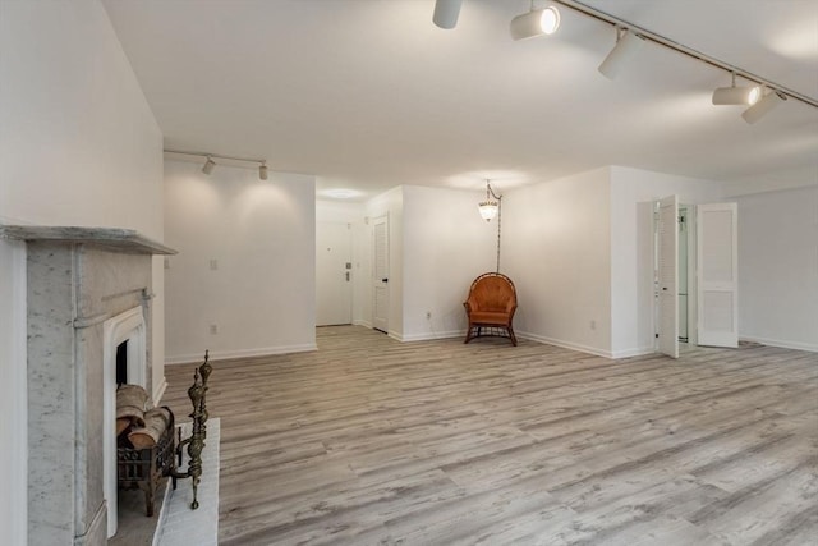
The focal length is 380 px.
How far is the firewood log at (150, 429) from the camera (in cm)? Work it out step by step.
Endpoints: (168, 408), (134, 448)
Real span ≈ 23.5 cm
Span in pixels = √((168 − 134)² + (448 − 408)²) = 52 px
Distance = focal length × real span ÷ span in pixels = 380 × 23.5 ÷ 52 = 171.7 cm
